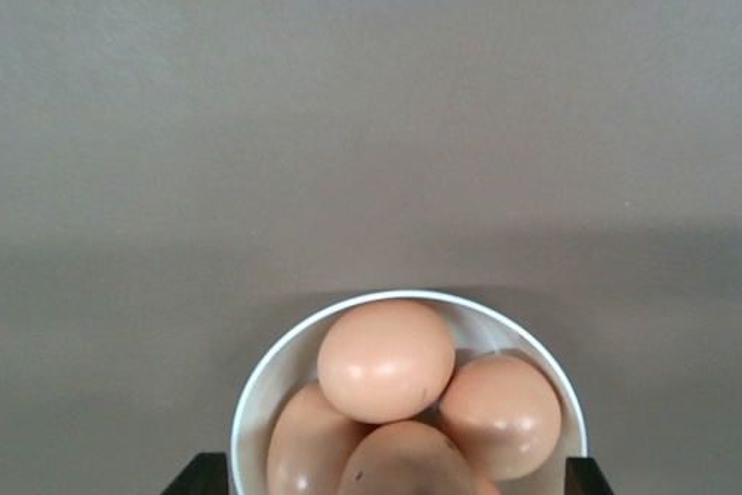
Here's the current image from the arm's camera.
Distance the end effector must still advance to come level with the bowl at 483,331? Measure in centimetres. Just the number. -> 4.7
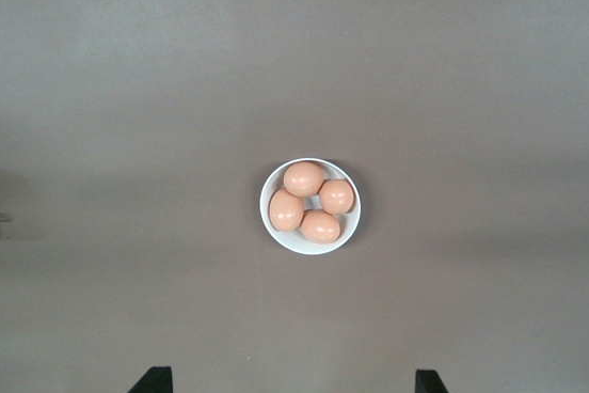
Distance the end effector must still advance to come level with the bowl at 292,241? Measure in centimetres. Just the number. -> 35.5
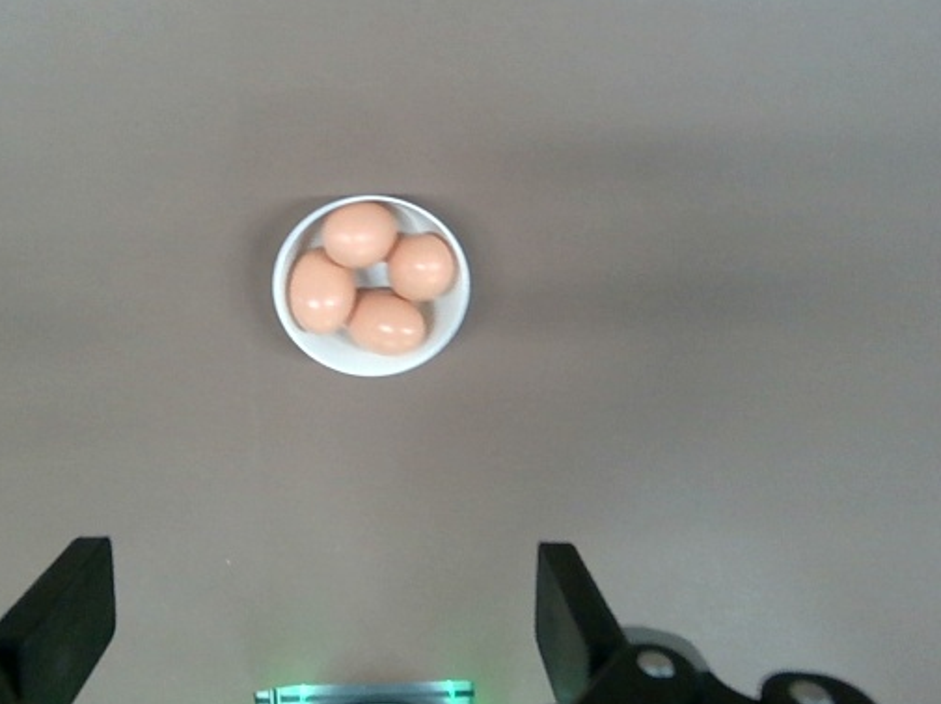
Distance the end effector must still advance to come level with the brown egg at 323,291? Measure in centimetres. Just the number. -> 28.8
